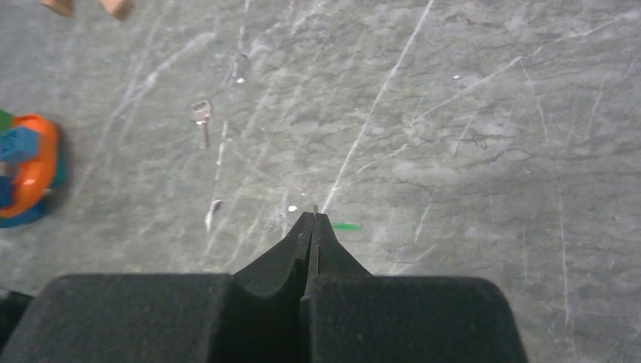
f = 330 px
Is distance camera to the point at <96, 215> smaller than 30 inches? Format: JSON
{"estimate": true}
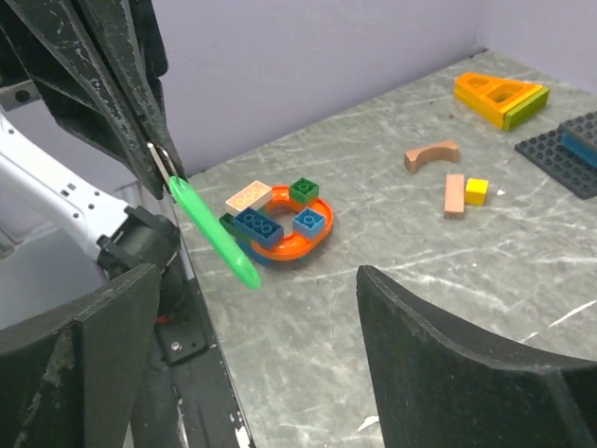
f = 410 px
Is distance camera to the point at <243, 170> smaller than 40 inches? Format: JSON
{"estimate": true}
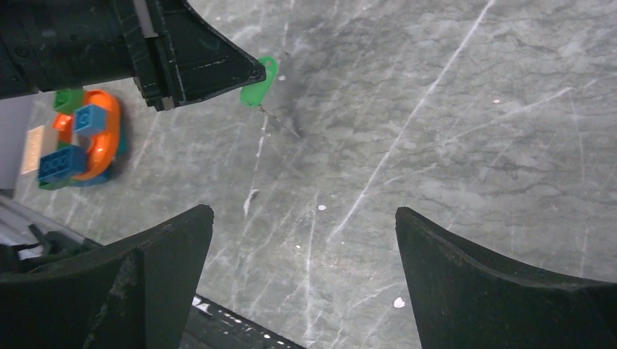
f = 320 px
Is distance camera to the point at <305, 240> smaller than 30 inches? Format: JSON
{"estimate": true}
